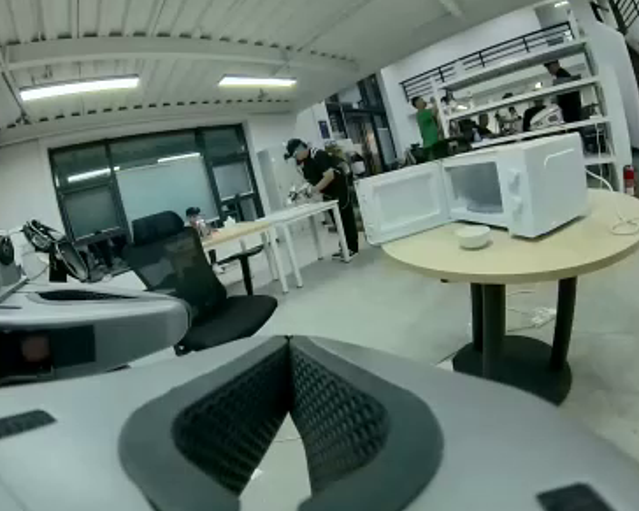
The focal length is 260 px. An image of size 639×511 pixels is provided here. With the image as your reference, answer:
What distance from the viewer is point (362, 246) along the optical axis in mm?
3622

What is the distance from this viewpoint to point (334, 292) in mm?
2558

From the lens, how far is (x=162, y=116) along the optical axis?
11.286ft

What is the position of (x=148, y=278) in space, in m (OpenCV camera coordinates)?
(-1.038, 0.174, 1.456)

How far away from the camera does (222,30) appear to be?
6.765 ft

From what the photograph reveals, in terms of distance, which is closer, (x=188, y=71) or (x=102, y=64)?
(x=102, y=64)

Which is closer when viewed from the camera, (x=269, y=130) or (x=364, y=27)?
(x=364, y=27)

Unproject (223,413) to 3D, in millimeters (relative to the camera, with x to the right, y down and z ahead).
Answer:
(-28, 50, 76)

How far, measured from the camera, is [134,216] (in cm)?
368.1

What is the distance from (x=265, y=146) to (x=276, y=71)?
5.237ft

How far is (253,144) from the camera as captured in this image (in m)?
4.61

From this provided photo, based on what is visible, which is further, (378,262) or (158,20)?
(378,262)

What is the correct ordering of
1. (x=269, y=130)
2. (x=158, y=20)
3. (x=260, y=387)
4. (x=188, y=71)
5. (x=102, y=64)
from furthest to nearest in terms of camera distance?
(x=269, y=130), (x=188, y=71), (x=102, y=64), (x=158, y=20), (x=260, y=387)

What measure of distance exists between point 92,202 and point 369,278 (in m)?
4.15

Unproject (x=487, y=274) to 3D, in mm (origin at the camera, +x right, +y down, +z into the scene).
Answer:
(391, 56, 585)

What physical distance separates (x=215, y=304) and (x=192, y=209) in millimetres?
2393

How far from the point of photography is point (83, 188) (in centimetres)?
308.1

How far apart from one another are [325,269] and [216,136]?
11.119ft

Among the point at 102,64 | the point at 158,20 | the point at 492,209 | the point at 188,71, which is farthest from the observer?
the point at 188,71

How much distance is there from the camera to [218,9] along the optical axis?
5.607 ft

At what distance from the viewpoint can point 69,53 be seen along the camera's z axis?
4.229 feet

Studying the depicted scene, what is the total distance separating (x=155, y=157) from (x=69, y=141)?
1431mm

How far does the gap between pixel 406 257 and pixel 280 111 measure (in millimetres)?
5115
